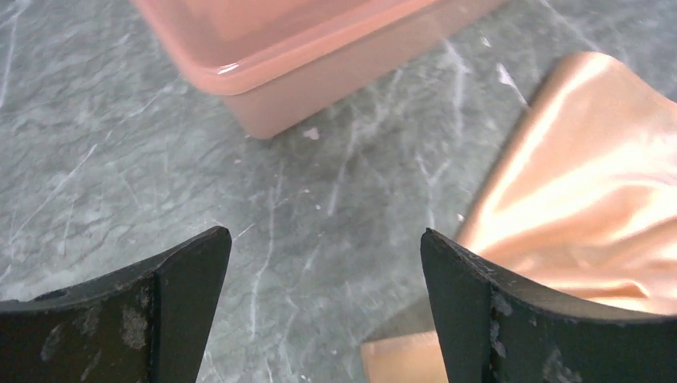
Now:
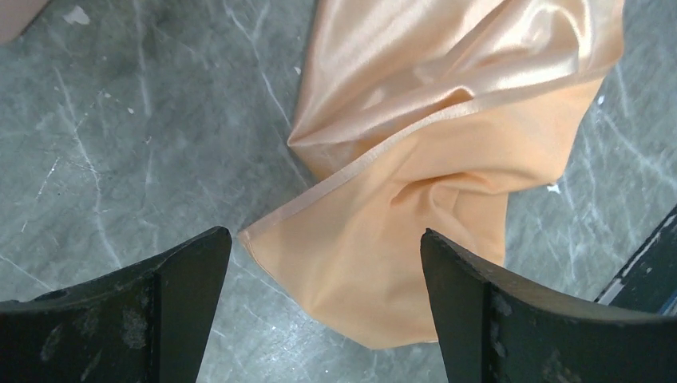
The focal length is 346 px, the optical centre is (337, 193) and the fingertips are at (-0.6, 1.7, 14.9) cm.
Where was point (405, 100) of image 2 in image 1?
[566, 276]
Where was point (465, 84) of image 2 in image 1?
[636, 280]
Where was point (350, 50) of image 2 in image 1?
[514, 215]
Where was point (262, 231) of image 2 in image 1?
[388, 351]
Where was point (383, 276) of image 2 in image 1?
out of view
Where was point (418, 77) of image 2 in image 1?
[574, 258]
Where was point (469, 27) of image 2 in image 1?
[637, 228]
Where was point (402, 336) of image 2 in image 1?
out of view
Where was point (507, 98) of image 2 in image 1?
out of view
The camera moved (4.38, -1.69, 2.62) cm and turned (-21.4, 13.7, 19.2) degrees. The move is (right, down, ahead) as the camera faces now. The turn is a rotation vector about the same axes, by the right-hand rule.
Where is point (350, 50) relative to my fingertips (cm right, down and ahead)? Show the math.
Match in image 1: (514, 215)
Lens distortion: small
Without the rotation = (514, 215) rotated by (21.4, -13.7, -19.2) degrees = (405, 41)
Shift in x = 405 - 350 = 55 px
Pixels from centre = 405 - 337 = 68 px
Depth = (focal length * move right - pixels from centre * move ahead) / shift = (346 * 4.38 - 68 * 2.62) / 55 = (1515.48 - 178.16) / 55 = 1337.32 / 55 = 24.3 cm
Right of the camera = (x - centre x) * depth / focal length = (350 - 337) * 24.3 / 346 = 0.9 cm
Down from the camera = (y - centre y) * depth / focal length = (50 - 193) * 24.3 / 346 = -10.0 cm
Offset = (right, down, depth) - fingertips = (0.9, -10.0, 24.3) - (-0.6, 1.7, 14.9) = (1.5, -11.7, 9.4) cm
Between the fingers? no
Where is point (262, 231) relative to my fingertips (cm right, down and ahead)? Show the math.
Match in image 1: (388, 351)
Lens distortion: small
Without the rotation = (388, 351) rotated by (21.4, -13.7, -19.2) degrees = (328, 203)
Shift in x = 328 - 262 = 66 px
Pixels from centre = 328 - 337 = -9 px
Depth = (focal length * move right - pixels from centre * move ahead) / shift = (346 * 4.38 - (-9) * 2.62) / 66 = (1515.48 - (-23.58)) / 66 = 1539.06 / 66 = 23.3 cm
Right of the camera = (x - centre x) * depth / focal length = (262 - 337) * 23.3 / 346 = -5.1 cm
Down from the camera = (y - centre y) * depth / focal length = (231 - 193) * 23.3 / 346 = 2.6 cm
Offset = (right, down, depth) - fingertips = (-5.1, 2.6, 23.3) - (-0.6, 1.7, 14.9) = (-4.5, 0.9, 8.4) cm
Between the fingers? no
